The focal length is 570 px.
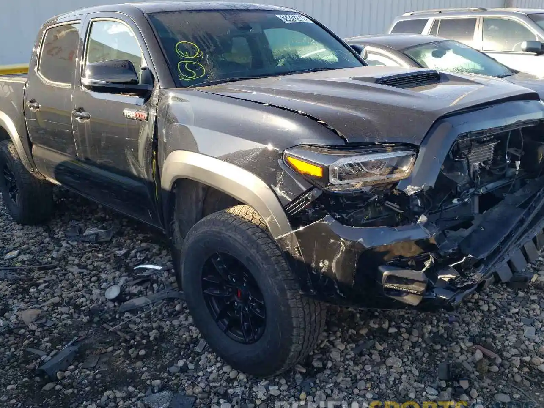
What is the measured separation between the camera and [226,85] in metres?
3.27

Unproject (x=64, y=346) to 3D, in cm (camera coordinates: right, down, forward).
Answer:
(-123, 85, 344)

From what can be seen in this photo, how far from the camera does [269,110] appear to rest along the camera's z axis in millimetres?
2709

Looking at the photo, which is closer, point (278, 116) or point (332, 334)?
point (278, 116)

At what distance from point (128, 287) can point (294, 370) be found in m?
1.56

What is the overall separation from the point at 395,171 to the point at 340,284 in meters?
0.54

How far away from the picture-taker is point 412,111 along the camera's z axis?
256 cm

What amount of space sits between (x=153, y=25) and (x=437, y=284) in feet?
7.59

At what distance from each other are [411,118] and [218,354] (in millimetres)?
1605

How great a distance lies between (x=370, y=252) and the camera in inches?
91.9

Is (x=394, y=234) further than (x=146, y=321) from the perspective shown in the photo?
No

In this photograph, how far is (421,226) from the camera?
240 centimetres

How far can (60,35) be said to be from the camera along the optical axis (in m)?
4.47

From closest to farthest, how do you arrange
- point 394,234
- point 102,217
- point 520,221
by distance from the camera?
point 394,234 → point 520,221 → point 102,217

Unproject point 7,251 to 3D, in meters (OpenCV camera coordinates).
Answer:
(-2.23, 0.40, 4.86)

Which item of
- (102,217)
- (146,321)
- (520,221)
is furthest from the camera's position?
(102,217)

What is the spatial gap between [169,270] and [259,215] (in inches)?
69.9

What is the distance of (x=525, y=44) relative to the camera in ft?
24.6

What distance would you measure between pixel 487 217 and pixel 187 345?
1824 millimetres

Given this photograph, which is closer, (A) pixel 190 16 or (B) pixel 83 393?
(B) pixel 83 393

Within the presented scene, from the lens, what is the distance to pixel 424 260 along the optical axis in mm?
2435

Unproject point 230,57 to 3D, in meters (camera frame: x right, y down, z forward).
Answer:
(-0.26, -0.93, 3.57)

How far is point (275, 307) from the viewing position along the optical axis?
264 centimetres
